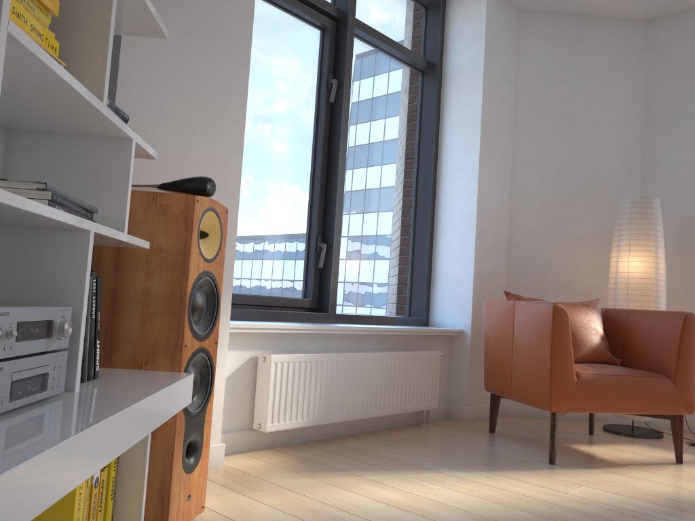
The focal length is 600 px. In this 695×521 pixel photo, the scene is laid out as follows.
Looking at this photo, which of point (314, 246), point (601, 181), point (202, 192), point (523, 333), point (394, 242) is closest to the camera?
point (202, 192)

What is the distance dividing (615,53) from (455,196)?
1.70 metres

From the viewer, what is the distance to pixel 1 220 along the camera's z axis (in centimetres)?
117

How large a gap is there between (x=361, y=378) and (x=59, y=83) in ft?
7.99

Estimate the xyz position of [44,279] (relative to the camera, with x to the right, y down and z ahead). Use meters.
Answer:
(-0.62, 0.04, 1.24)

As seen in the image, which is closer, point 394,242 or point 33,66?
point 33,66

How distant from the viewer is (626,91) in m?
4.49

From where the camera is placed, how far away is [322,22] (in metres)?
3.58

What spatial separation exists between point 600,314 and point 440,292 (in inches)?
41.5

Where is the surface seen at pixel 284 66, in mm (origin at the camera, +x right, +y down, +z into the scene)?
(-361, -1106, 3423)

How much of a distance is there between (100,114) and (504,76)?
3628 millimetres

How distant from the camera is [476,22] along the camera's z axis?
13.8 feet

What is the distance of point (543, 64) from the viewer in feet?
14.7

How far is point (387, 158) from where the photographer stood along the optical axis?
13.5 ft

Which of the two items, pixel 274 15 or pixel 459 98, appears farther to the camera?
pixel 459 98

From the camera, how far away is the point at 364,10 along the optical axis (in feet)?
12.9

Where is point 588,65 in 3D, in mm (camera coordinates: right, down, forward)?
(1801, -1457, 4493)

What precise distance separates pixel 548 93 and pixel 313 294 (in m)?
2.41

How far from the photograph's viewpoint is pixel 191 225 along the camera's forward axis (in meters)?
1.77

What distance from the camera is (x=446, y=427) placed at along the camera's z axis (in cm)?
373

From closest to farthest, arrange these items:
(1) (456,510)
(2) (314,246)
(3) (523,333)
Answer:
(1) (456,510)
(3) (523,333)
(2) (314,246)

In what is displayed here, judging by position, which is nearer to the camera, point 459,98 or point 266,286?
point 266,286

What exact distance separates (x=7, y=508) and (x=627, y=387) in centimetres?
298
